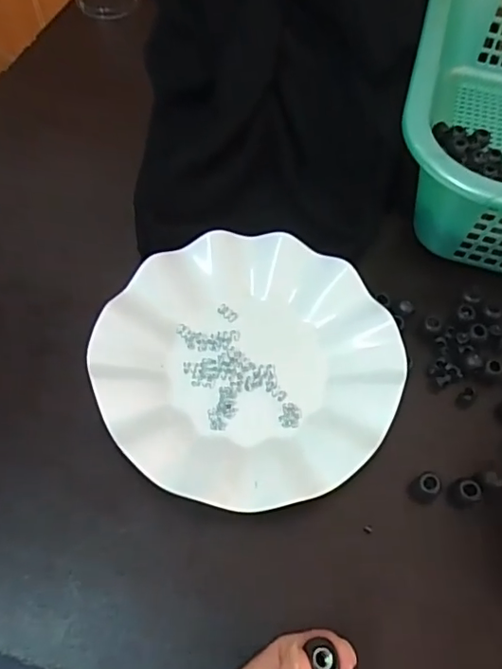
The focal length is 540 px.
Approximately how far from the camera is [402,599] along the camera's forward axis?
28.9cm

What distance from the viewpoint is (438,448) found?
33.6cm

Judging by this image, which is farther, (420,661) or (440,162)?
(440,162)

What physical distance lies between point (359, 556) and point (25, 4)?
0.703m

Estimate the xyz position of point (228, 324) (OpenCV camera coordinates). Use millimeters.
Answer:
(-15, -7, 364)

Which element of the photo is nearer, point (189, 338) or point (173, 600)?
point (173, 600)

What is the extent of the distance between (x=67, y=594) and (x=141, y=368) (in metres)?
0.133

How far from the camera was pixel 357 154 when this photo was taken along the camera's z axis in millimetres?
373

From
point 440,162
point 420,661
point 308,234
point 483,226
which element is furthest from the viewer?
point 308,234

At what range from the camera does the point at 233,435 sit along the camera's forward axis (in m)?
0.324

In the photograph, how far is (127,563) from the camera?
300 mm

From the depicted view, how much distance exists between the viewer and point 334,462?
0.309 metres

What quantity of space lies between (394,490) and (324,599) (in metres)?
0.074

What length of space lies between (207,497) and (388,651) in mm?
122

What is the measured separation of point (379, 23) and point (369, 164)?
0.098 metres

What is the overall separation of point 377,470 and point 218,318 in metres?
0.141

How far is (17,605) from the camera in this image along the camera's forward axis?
282 mm

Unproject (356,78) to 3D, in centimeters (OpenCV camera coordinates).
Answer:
(7.1, -17.2, 35.9)

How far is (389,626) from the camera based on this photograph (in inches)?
11.12

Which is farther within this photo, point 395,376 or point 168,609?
point 395,376

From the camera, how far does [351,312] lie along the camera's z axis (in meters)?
0.358

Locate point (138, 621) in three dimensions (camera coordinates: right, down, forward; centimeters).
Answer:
(-6.0, 15.2, 28.4)

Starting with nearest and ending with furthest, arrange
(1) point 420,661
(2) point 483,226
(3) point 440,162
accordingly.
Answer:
1. (1) point 420,661
2. (3) point 440,162
3. (2) point 483,226
